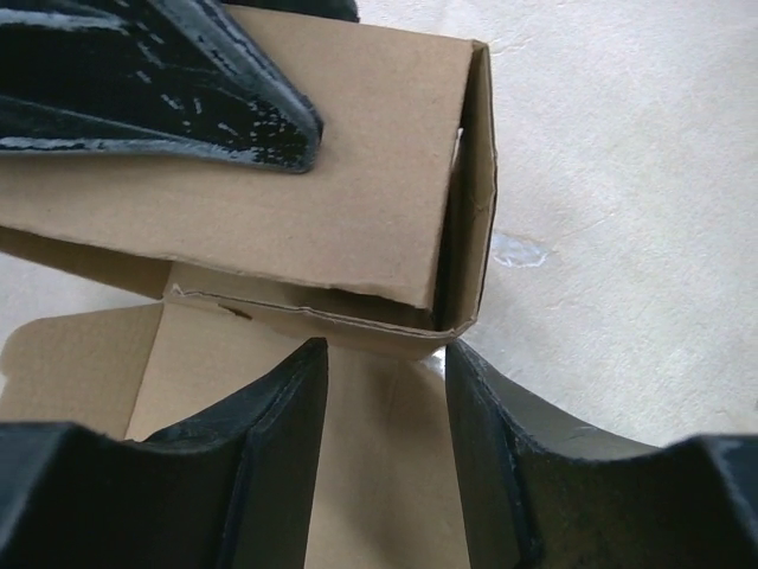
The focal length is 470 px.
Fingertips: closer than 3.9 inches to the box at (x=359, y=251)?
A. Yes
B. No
A.
